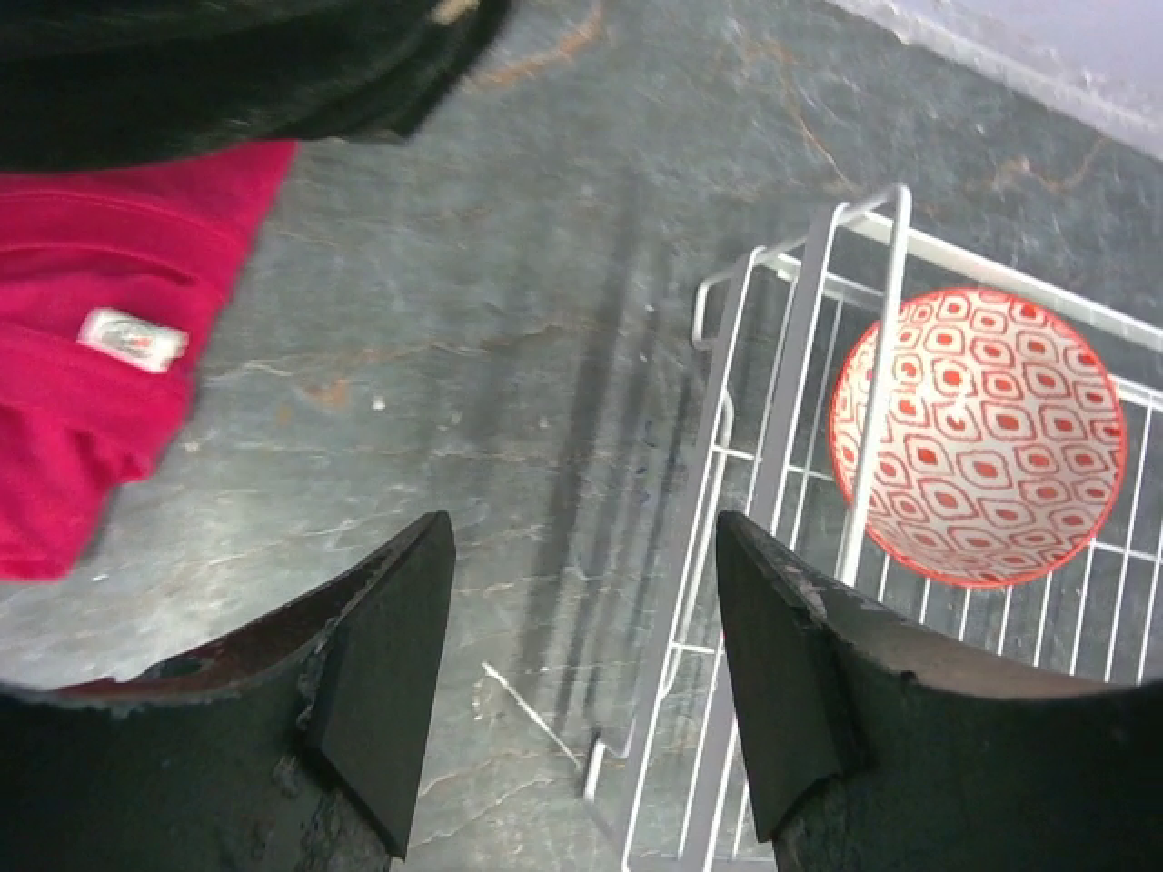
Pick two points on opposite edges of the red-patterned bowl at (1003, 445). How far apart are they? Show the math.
Physical span ≈ 12.8 cm
Opposite edges: (980, 586), (1026, 303)
Apparent span = √((1026 - 980)² + (586 - 303)²) = 287 px
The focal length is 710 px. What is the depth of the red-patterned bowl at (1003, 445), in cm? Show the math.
Distance from the camera = focal length × physical span / apparent span = 710 × 12.8 / 287 = 31.7 cm
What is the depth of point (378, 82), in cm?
25.1
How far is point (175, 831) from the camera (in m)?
0.054
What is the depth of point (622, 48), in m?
0.340
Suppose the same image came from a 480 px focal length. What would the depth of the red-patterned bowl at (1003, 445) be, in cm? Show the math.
Distance from the camera = focal length × physical span / apparent span = 480 × 12.8 / 287 = 21.4 cm
